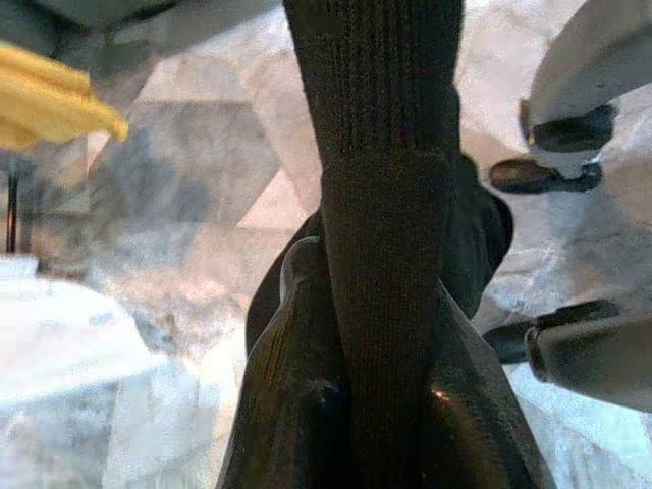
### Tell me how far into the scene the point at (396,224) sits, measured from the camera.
Somewhere near 5.7 cm.

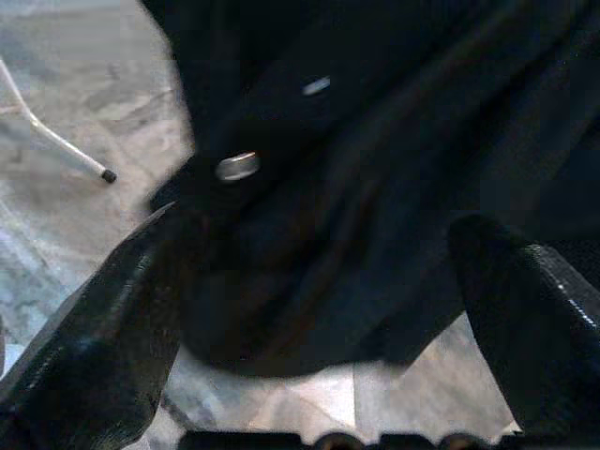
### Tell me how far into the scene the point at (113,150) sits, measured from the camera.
Somewhere near 105.6 cm.

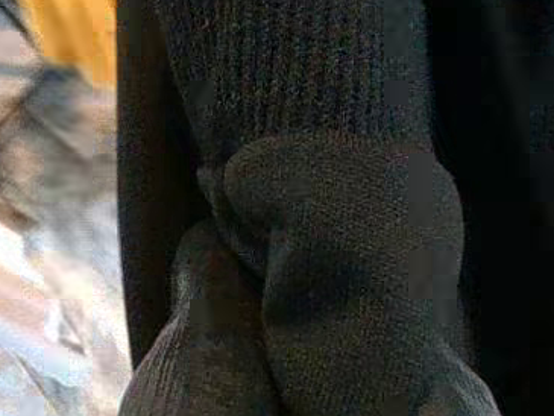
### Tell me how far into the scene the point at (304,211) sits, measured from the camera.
Somewhere near 6.3 cm.

